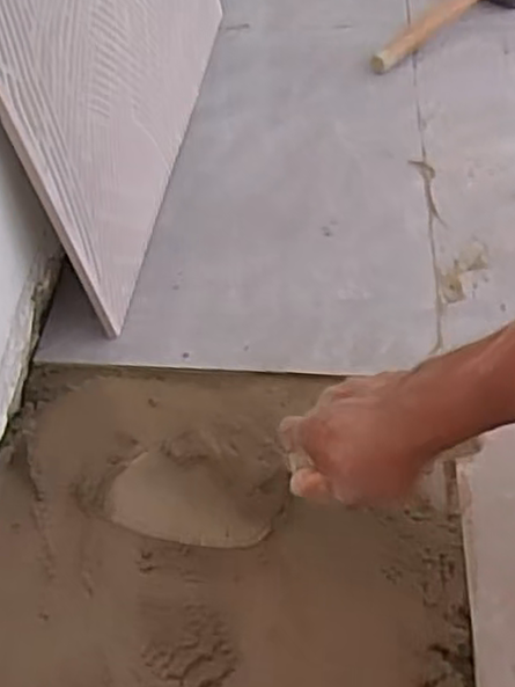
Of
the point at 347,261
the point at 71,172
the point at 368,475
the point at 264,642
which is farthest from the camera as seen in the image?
the point at 347,261

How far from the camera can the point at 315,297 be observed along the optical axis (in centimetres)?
78.7

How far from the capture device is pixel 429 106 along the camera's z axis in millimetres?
993

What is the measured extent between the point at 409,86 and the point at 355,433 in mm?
652

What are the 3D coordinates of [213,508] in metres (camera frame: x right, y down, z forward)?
(-0.034, 0.122, 0.647)

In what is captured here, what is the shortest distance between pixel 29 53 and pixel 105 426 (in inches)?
12.25

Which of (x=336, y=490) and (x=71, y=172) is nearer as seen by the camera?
(x=336, y=490)

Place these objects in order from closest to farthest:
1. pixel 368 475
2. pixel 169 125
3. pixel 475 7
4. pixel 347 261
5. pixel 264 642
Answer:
1. pixel 368 475
2. pixel 264 642
3. pixel 347 261
4. pixel 169 125
5. pixel 475 7

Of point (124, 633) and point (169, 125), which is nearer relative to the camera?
point (124, 633)

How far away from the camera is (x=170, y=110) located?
94.7 cm

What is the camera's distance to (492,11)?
3.642 ft

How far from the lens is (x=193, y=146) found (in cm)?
95.5

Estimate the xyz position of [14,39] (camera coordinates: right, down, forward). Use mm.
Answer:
(-178, -221, 577)

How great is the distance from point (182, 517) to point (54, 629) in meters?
0.117

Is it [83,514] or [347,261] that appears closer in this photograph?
[83,514]

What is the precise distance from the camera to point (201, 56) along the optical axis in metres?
1.039

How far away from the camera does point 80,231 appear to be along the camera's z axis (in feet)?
2.248

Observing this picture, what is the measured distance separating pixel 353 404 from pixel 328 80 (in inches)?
26.12

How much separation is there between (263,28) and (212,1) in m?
0.083

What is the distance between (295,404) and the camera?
70.8 centimetres

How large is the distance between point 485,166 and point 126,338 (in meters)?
0.441

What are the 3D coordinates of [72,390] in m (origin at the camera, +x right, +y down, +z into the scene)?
(-0.162, 0.040, 0.729)

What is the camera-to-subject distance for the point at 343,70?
1.084 meters
